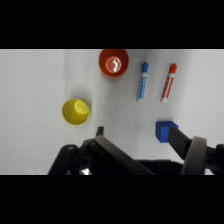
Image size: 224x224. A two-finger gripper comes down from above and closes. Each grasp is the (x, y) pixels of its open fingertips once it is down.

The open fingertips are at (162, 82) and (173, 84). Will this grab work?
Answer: Yes

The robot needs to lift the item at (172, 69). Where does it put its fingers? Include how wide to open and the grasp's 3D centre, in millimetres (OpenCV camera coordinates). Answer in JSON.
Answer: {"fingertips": [[162, 82], [173, 84]], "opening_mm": 37, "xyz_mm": [180, -97, 394]}

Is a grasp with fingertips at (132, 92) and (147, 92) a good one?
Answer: Yes

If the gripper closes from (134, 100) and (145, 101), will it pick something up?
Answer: No

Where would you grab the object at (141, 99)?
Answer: [[135, 82], [147, 83]]

